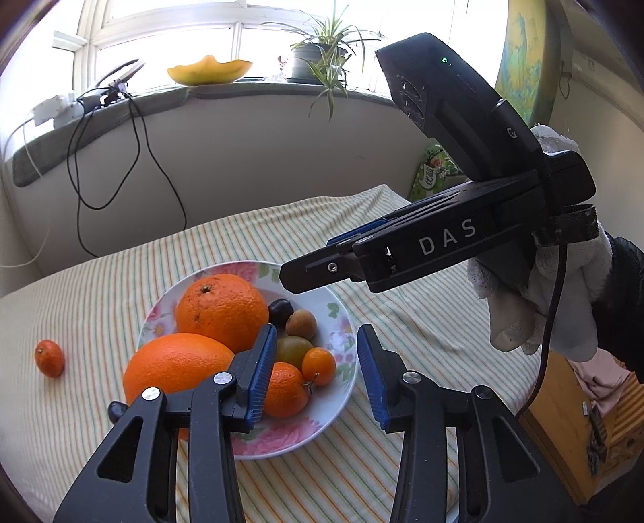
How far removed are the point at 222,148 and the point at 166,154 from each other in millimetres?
117

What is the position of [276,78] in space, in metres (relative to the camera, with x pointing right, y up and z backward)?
(-0.180, 0.819, -0.836)

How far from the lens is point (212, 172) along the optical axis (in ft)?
1.485

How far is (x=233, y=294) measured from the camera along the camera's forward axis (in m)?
0.169

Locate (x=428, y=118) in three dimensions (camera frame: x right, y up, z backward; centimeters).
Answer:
(5.4, 7.1, -9.5)

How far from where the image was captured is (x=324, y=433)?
0.156 m

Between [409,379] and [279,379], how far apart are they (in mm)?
92

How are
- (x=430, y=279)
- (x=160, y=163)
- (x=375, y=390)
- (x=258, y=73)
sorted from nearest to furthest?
(x=375, y=390) → (x=430, y=279) → (x=160, y=163) → (x=258, y=73)

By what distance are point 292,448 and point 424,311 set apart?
20.3 cm

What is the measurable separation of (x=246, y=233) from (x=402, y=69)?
281 millimetres

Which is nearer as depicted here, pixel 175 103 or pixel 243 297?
pixel 243 297

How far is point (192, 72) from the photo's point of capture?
0.302m

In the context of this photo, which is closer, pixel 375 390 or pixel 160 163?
pixel 375 390

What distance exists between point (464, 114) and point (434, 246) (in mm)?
58

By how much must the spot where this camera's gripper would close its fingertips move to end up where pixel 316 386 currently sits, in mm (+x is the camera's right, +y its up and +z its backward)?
(-1, -53, -35)

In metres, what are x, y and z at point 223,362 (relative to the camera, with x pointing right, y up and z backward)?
(-0.051, -0.052, -0.120)

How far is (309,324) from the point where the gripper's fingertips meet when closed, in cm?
6.7

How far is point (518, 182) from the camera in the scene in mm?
61

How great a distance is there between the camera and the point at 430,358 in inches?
8.41

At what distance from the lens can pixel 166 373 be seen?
9.8cm

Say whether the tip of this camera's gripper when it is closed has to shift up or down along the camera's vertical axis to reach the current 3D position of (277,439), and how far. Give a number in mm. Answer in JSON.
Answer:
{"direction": "down", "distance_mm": 76}

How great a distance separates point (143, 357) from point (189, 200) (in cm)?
44.5

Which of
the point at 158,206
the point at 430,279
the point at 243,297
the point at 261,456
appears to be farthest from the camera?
the point at 158,206

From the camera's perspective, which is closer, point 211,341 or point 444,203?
point 444,203

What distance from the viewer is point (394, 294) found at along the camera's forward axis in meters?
0.270

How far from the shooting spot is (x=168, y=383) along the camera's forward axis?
0.096 m

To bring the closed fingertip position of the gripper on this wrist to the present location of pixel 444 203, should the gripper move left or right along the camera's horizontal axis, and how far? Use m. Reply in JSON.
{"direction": "right", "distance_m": 0.047}
